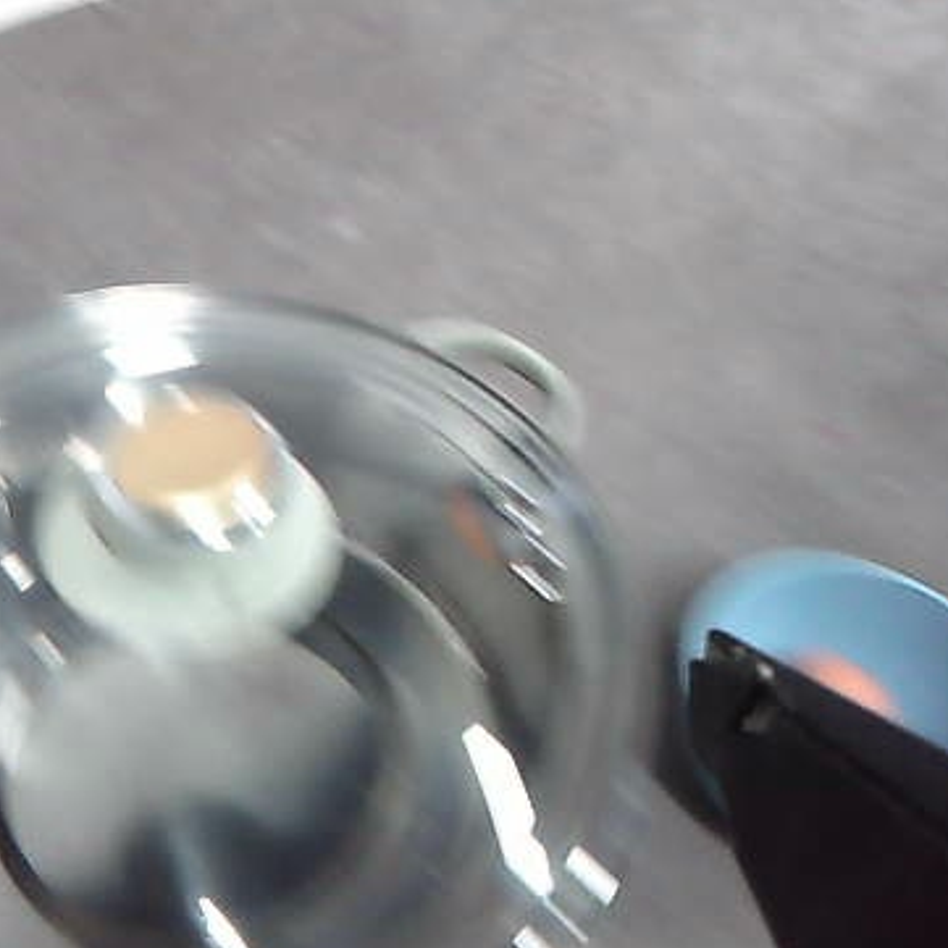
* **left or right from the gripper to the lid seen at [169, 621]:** left
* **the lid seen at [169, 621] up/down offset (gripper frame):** down by 67 millimeters
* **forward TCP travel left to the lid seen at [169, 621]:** 131 millimeters
